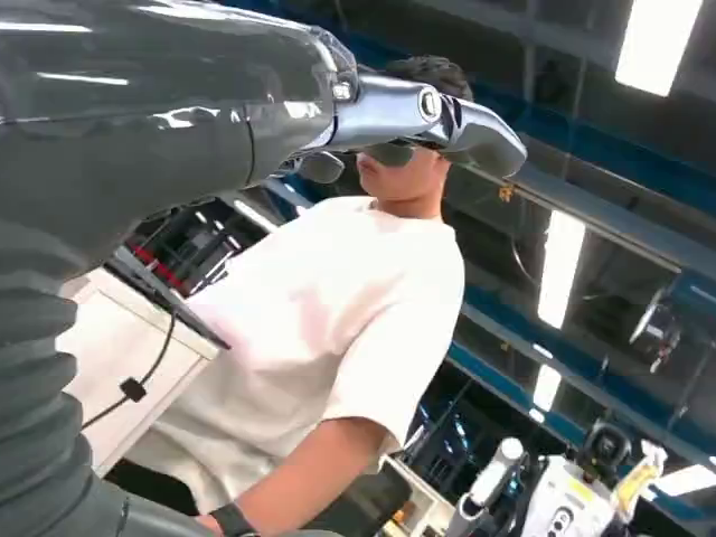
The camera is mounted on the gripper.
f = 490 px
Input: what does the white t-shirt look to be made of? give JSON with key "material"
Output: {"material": "fabric"}
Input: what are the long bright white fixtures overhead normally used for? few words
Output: lighting the room
Input: What's the camera's distance to the point at (294, 399) (centimetres)? No need to be exact.
Output: 75 cm
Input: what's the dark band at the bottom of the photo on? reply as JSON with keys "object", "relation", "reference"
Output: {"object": "dark band", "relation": "on", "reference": "person's wrist"}
Input: I want to know how far the standing person near (336, 323) is from the camera. [centimetres] No need to be exact.
Output: 75 cm
Input: Could you estimate how far the point at (171, 431) is from the camera (centimetres)? No need to be exact.
Output: 75 cm
